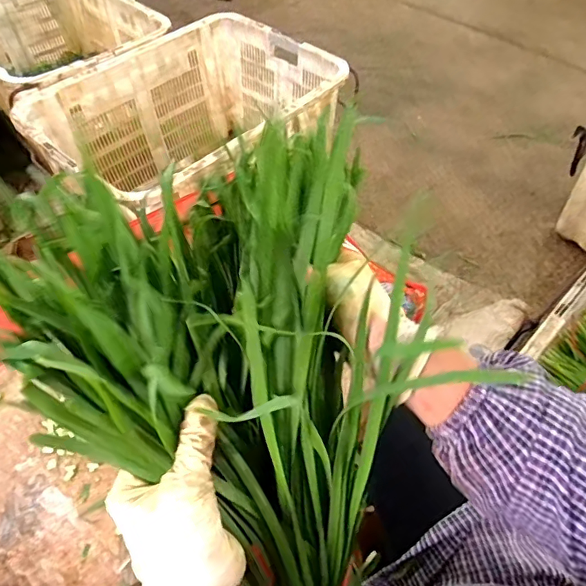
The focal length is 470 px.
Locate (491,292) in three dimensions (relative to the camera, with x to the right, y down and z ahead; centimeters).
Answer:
(49.2, -0.1, 117.4)

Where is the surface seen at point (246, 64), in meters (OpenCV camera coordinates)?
(-0.142, -0.693, 1.442)

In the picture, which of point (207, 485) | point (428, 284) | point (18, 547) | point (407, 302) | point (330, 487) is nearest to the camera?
point (207, 485)

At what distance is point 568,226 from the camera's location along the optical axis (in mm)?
1295

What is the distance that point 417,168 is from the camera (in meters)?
1.516

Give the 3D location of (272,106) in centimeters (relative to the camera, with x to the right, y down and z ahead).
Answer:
(-6.2, -57.2, 145.7)

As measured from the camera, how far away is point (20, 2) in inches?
64.75

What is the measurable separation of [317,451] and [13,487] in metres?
0.452

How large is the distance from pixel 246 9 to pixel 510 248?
1.897 meters

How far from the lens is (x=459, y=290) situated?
45.50 inches

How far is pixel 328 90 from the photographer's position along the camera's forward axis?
112.8 centimetres

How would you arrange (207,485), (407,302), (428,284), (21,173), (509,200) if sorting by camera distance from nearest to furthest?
(207,485)
(407,302)
(428,284)
(509,200)
(21,173)

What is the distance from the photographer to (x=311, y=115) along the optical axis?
1.141 metres

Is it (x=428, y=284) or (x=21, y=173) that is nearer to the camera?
(x=428, y=284)

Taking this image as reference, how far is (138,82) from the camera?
1.279m

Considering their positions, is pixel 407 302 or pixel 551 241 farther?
pixel 551 241

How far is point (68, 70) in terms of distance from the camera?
3.846 feet

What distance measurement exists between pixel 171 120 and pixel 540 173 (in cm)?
115.9

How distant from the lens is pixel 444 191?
1464 mm

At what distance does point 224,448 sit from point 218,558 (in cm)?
6.5

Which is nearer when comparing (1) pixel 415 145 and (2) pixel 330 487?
(2) pixel 330 487

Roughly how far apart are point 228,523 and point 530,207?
1447 mm

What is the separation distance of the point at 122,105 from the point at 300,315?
1.185 m
